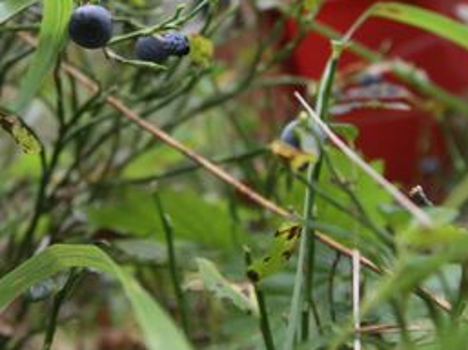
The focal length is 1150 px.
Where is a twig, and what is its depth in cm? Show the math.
Location: (223, 172)
Edges: (22, 37), (448, 310)
Span in pixels = √((448 - 22)² + (310 - 37)²) = 506 px
Actual span ≈ 14.0 cm
Depth = focal length × actual span / span in pixels = 1150 × 14.0 / 506 = 31.8 cm
